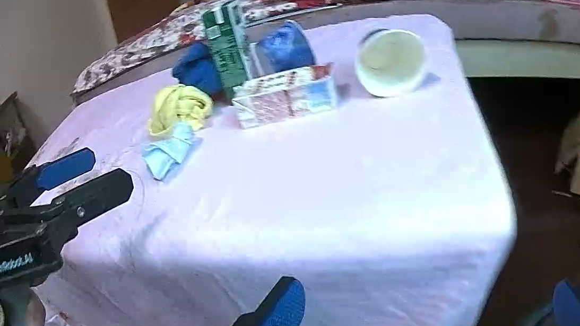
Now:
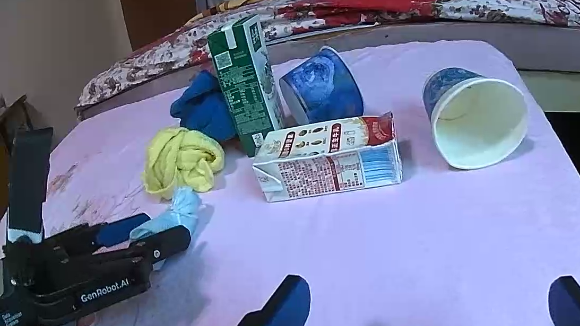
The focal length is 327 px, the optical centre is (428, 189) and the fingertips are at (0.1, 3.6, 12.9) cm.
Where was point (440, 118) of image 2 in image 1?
[363, 61]
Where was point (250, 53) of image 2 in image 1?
[233, 27]
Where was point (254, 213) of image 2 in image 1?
[233, 138]
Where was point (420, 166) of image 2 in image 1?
[352, 98]
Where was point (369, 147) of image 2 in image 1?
[313, 82]
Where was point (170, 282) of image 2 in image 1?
[168, 188]
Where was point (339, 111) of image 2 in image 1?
[296, 64]
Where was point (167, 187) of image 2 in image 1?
[168, 128]
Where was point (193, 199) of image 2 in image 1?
[189, 130]
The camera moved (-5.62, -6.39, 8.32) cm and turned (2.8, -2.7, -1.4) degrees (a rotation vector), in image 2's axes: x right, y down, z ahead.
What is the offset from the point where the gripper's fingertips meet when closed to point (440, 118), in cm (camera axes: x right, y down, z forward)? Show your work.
Same point in image 1: (363, 61)
Lens distortion: too large to triangulate
Depth ~ 23.5 cm
Right of the camera = (x - centre x) * depth / focal length = (440 - 428) * 23.5 / 327 = 0.9 cm
Down from the camera = (y - centre y) * depth / focal length = (118 - 189) * 23.5 / 327 = -5.1 cm
From the fingertips = (right, down, depth) - fingertips = (0.9, -5.1, 23.5) - (0.1, 3.6, 12.9) = (0.8, -8.7, 10.6) cm
Would the fingertips close on that exact spot? no
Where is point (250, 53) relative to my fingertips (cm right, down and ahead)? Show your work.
Same point in image 1: (233, 27)
Lens distortion: too large to triangulate
Depth ~ 23.1 cm
Right of the camera ~ -15.2 cm
Down from the camera ~ -11.6 cm
From the fingertips = (right, down, depth) - fingertips = (-15.2, -11.6, 23.1) - (0.1, 3.6, 12.9) = (-15.3, -15.2, 10.2) cm
Would the fingertips close on that exact spot? no
